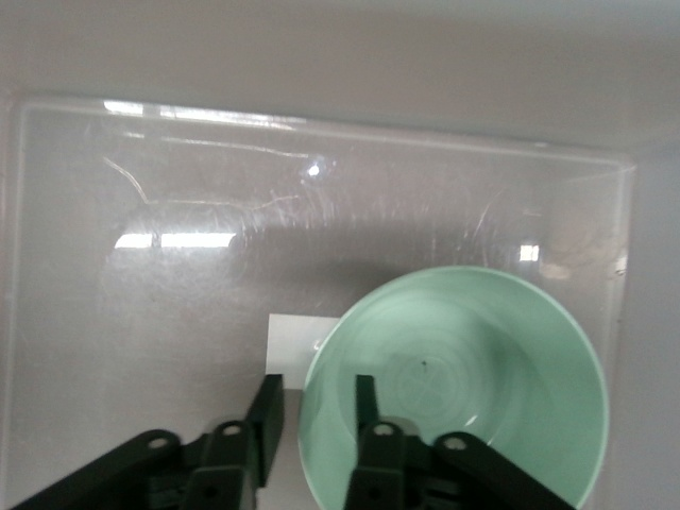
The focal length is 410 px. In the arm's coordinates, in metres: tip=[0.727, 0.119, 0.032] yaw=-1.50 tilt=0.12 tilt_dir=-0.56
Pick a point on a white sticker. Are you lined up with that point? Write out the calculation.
White sticker: pixel (292, 341)
Spot straight below the gripper: (317, 404)
Gap right in the image: about -0.010 m
Gap up in the image: about 0.024 m
Image right, in the arm's axes = (cos(yaw), sin(yaw)) = (cos(-1.50), sin(-1.50)) = (0.071, -0.997)
Image up, in the arm's axes = (-sin(yaw), cos(yaw)) = (0.997, 0.071)
Move = gap right * image right + gap up * image up = -0.010 * (0.071, -0.997) + 0.024 * (0.997, 0.071) = (0.023, 0.012) m
Goal = tip + move = (0.727, 0.119) + (0.023, 0.012) = (0.750, 0.131) m
Length of the move = sqrt(0.023^2 + 0.012^2) = 0.026 m
Lined up (within 0.02 m)? 0.026 >= 0.02, so no
